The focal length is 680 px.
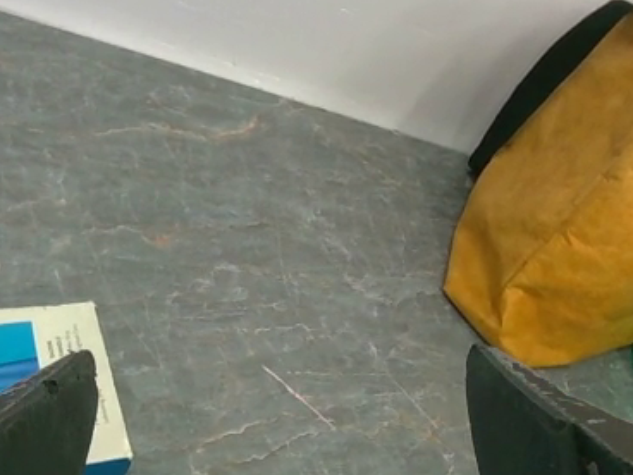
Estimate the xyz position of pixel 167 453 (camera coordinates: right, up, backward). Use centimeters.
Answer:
(-9.3, -13.6, -41.2)

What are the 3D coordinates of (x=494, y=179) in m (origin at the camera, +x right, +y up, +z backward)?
(0.176, 0.056, -0.679)

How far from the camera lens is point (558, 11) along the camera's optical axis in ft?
2.466

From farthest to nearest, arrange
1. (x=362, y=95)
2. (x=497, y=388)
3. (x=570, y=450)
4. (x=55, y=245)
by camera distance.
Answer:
(x=362, y=95)
(x=55, y=245)
(x=497, y=388)
(x=570, y=450)

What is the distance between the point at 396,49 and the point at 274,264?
12.91 inches

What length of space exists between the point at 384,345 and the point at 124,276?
21.5cm

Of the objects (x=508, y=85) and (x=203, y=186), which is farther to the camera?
(x=508, y=85)

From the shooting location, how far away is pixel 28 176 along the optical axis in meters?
0.528

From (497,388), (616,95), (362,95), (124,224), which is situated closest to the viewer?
(497,388)

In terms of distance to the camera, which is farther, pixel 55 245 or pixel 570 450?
pixel 55 245

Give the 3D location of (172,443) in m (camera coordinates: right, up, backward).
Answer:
(-0.091, -0.131, -0.418)

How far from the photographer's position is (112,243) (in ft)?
1.688

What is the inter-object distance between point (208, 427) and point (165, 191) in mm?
224

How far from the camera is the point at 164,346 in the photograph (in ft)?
1.533

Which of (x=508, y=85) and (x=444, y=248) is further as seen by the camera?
(x=508, y=85)

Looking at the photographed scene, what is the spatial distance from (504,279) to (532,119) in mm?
184

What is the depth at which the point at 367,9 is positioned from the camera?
731 mm

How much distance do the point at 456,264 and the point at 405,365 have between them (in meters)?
0.140

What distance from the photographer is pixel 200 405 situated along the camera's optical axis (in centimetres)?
44.6

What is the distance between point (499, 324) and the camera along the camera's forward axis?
1.917 feet

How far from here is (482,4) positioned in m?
0.739

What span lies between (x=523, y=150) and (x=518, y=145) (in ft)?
0.062

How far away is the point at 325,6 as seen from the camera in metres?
0.724
